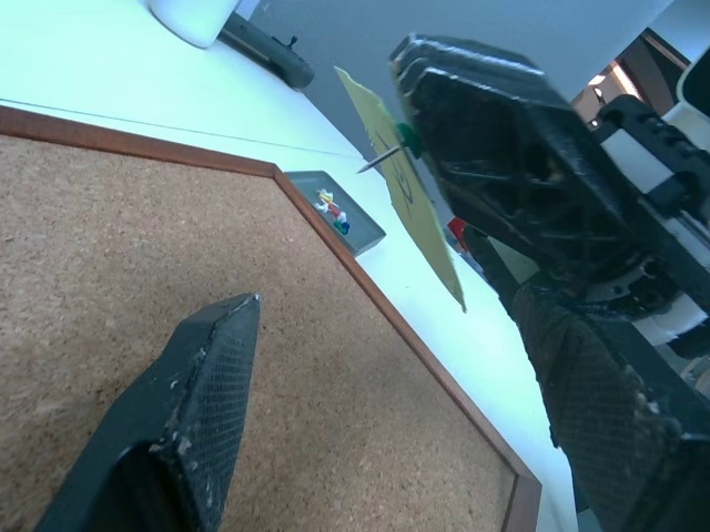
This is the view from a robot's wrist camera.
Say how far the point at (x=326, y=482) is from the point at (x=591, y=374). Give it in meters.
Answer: roughly 0.120 meters
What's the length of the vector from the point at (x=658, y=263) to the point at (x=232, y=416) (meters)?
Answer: roughly 0.097 meters
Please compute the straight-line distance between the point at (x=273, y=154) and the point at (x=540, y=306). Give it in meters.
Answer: roughly 0.352 meters
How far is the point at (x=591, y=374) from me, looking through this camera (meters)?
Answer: roughly 0.071 meters
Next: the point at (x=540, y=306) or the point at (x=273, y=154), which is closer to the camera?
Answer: the point at (x=540, y=306)
